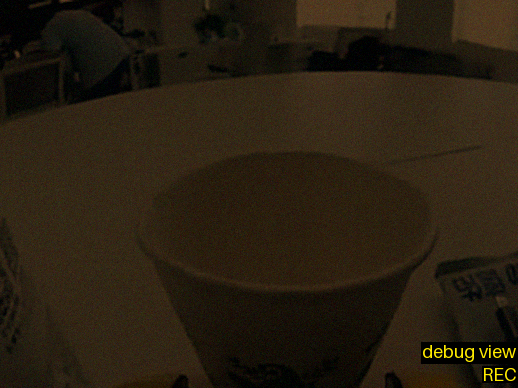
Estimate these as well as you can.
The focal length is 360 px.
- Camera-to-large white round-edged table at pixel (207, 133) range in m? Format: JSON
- {"value_m": 0.42}
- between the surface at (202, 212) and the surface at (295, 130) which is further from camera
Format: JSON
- {"value": "surface at (295, 130)"}
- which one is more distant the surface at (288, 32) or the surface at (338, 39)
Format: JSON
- {"value": "surface at (288, 32)"}
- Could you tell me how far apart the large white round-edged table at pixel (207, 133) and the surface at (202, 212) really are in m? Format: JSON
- {"value_m": 0.33}
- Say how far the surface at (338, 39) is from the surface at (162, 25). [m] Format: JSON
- {"value_m": 3.37}
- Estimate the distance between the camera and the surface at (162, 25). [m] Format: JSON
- {"value_m": 4.93}
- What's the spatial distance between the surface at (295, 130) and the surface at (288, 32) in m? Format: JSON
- {"value_m": 3.45}
